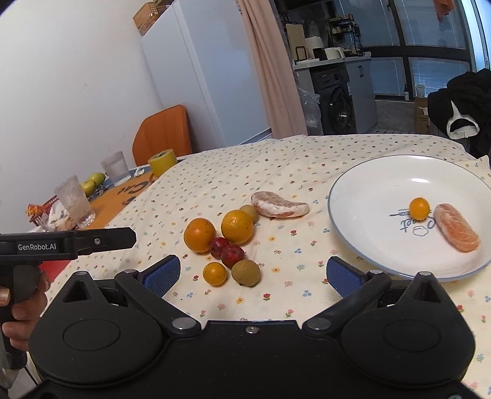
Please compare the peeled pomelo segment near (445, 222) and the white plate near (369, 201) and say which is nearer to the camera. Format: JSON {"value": "peeled pomelo segment"}
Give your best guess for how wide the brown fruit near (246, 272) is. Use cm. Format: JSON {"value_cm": 2.8}
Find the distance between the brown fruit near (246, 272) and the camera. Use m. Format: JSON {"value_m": 0.208}
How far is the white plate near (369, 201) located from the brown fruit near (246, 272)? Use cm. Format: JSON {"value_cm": 16.6}
